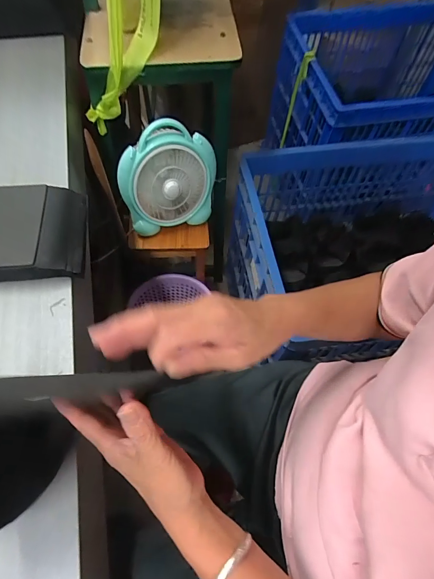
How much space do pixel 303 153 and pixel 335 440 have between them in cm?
90.0

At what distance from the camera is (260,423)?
1.586 feet

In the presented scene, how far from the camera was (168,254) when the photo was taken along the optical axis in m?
0.92

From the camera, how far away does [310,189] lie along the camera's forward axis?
1.15 m

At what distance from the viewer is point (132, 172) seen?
78.7cm

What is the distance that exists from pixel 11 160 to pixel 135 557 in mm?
960

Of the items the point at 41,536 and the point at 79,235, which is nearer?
the point at 41,536

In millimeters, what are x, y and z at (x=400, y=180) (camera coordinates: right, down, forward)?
(571, -306, 1195)

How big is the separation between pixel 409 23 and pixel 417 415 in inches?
71.40

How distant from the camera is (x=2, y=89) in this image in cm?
80.9

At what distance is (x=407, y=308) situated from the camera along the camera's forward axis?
34.6 centimetres

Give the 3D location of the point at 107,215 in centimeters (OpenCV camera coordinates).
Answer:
(-31.3, -17.9, 91.3)

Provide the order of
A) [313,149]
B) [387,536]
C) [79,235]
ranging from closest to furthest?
[387,536] < [79,235] < [313,149]

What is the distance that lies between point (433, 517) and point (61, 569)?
33.1 cm

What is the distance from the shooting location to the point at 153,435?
0.21m

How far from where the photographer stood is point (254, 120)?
167.4 centimetres

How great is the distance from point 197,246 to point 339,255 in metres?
0.46

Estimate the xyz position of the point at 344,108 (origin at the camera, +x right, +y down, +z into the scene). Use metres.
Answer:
(0.377, -0.514, 1.187)

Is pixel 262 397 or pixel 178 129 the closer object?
pixel 262 397

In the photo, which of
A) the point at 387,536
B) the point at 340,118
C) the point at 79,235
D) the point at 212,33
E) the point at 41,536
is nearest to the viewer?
the point at 387,536

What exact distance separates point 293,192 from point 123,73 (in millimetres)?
606

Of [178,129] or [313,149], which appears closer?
[178,129]

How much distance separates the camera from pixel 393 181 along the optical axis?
119.2 centimetres
